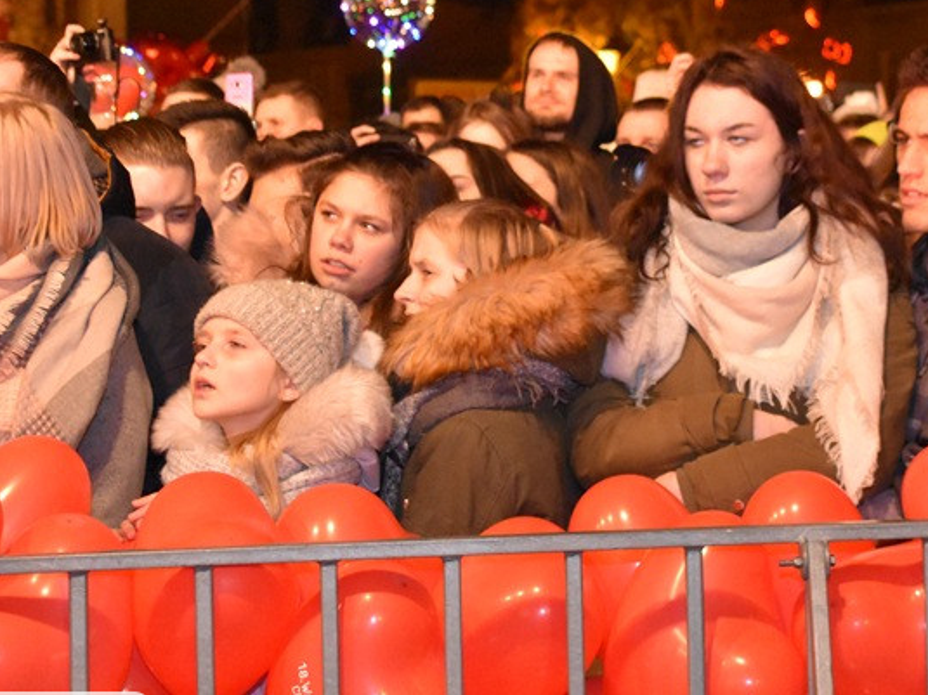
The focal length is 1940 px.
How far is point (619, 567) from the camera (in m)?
3.49
